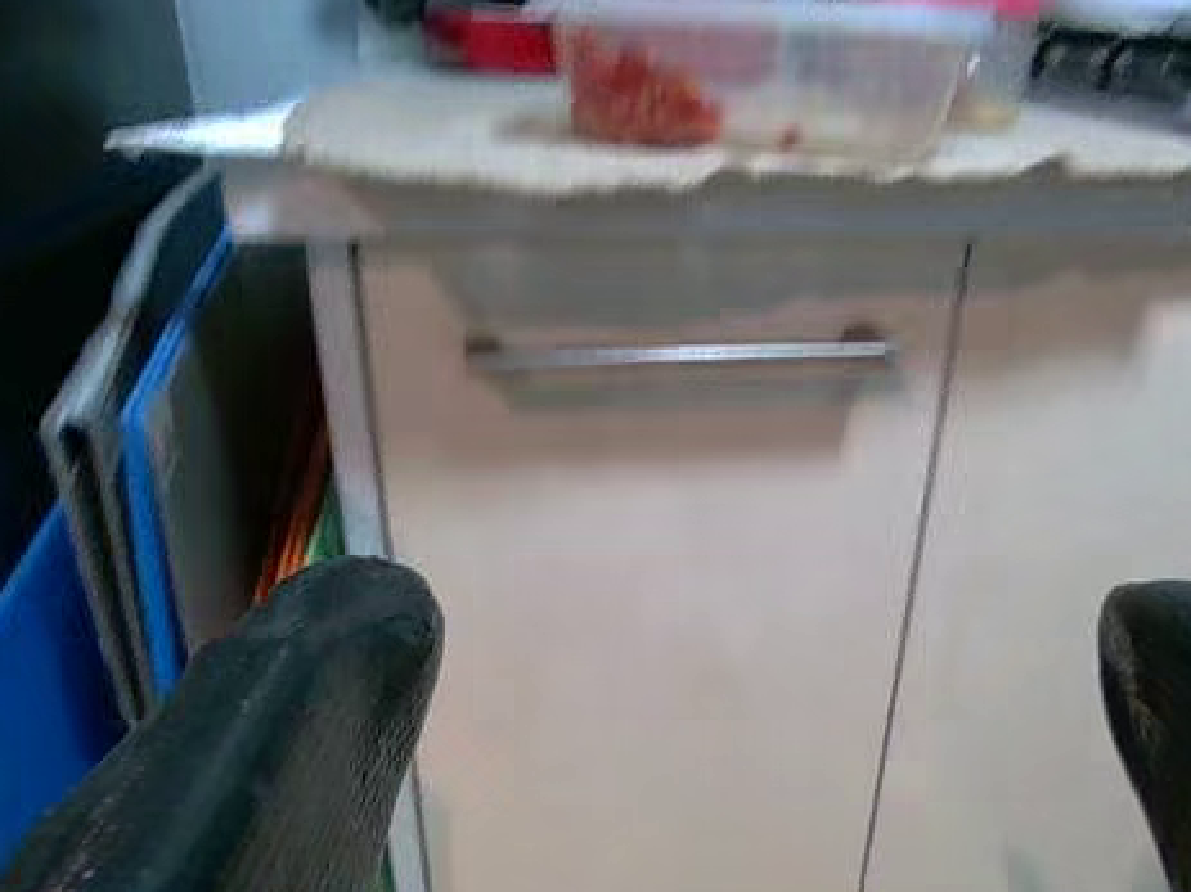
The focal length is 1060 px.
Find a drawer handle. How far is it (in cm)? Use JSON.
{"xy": [865, 348], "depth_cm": 51.8}
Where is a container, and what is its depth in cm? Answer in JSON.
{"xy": [670, 65], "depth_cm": 43.2}
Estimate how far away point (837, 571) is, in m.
0.604
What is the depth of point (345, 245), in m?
0.459
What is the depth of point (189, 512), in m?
0.431
